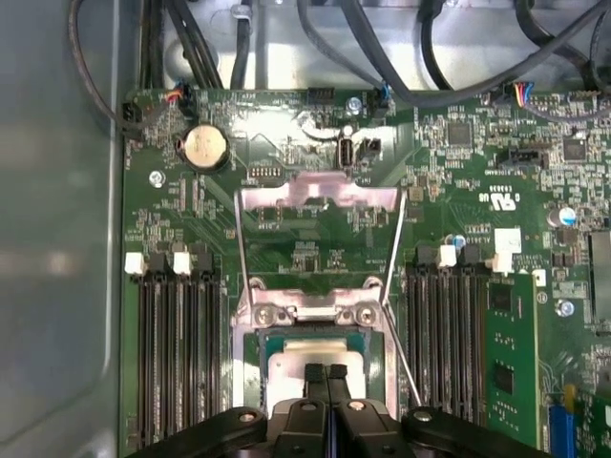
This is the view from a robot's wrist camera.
**Question:** what is distance of the cpu cover seen at <320, 196> to the camera
1. 3.5 in 2. 7.0 in
**Answer:** 2. 7.0 in

**Question:** what is distance of pixel <374, 250> to the camera
1. 7.1 in 2. 15.4 in 3. 33.6 in 4. 73.2 in
**Answer:** 1. 7.1 in

**Question:** what is distance of pixel <597, 89> to the camera
1. 14.5 in 2. 7.3 in
**Answer:** 2. 7.3 in

**Question:** what is distance of pixel <113, 385> to the camera
1. 1.2 in 2. 2.1 in 3. 3.8 in 4. 6.7 in
**Answer:** 4. 6.7 in

**Question:** what is distance of pixel <108, 398> to the camera
1. 0.7 in 2. 3.1 in 3. 1.5 in 4. 6.6 in
**Answer:** 4. 6.6 in

**Question:** what is distance of pixel <84, 127> to the camera
1. 9.0 in 2. 6.0 in
**Answer:** 2. 6.0 in

